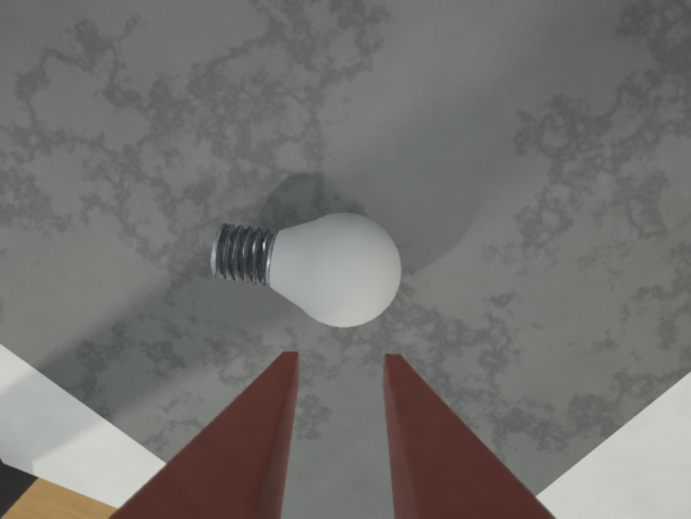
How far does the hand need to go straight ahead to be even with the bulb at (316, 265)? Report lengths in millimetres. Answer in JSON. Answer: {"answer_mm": 99}
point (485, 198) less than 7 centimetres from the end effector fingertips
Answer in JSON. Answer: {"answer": false}
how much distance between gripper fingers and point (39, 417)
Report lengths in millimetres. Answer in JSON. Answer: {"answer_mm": 268}
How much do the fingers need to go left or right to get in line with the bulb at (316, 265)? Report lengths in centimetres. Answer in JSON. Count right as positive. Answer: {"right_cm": -1.1}
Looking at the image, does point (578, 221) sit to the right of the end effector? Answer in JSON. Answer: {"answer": true}
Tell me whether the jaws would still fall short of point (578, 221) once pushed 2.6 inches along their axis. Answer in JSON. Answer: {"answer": true}
